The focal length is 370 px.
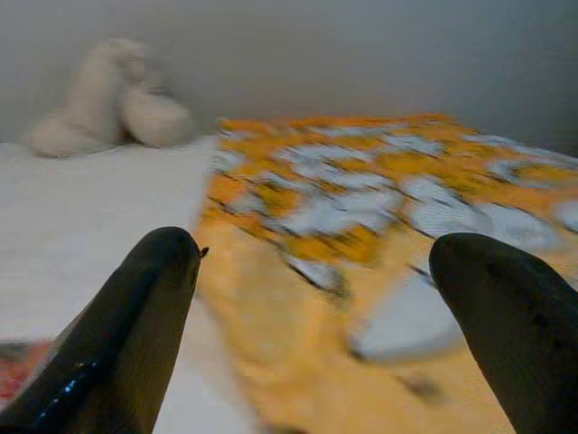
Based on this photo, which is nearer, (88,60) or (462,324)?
(462,324)

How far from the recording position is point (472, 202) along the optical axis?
1.861 ft

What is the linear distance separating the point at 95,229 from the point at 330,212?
375 mm

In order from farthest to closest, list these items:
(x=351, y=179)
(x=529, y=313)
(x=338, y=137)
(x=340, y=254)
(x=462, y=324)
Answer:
(x=338, y=137), (x=351, y=179), (x=340, y=254), (x=462, y=324), (x=529, y=313)

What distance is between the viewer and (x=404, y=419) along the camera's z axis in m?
0.233

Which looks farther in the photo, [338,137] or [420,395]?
[338,137]

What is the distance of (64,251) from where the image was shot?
1.729ft

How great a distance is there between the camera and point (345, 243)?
0.470 m

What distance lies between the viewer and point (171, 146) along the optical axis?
41.48 inches

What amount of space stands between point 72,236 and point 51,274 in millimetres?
109

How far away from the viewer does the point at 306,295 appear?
343 millimetres

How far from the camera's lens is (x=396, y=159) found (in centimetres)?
81.0

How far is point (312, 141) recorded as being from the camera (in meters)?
0.992

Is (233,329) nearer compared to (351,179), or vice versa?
(233,329)

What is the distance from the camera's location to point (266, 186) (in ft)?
2.151

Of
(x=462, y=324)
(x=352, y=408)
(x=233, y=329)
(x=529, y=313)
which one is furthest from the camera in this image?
(x=233, y=329)

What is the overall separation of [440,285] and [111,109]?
45.48 inches

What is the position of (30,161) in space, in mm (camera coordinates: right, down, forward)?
(-709, -148, 1018)

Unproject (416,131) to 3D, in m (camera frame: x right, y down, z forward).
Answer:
(0.362, -0.233, 1.031)

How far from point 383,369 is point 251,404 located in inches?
3.92

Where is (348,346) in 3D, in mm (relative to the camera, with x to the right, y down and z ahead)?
(47, 102, 285)

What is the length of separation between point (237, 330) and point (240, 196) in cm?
35.0

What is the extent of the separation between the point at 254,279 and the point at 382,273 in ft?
0.465
